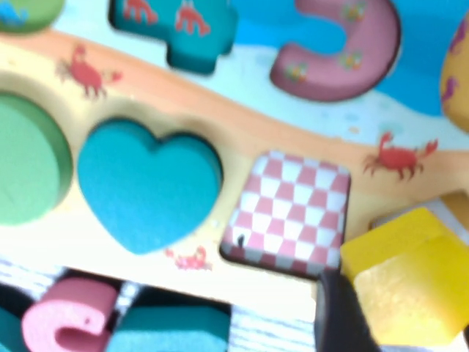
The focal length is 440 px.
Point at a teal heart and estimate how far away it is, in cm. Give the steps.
Location: (146, 183)
Edges: (78, 174), (213, 205)
Apparent size = √((213 - 78)² + (205 - 174)²) = 139 px
Real size ≈ 3.2 cm
Depth = focal length × real size / apparent size = 440 × 3.2 / 139 = 10.1 cm
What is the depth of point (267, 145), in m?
0.105
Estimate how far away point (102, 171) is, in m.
0.103
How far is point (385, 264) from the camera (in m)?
0.099
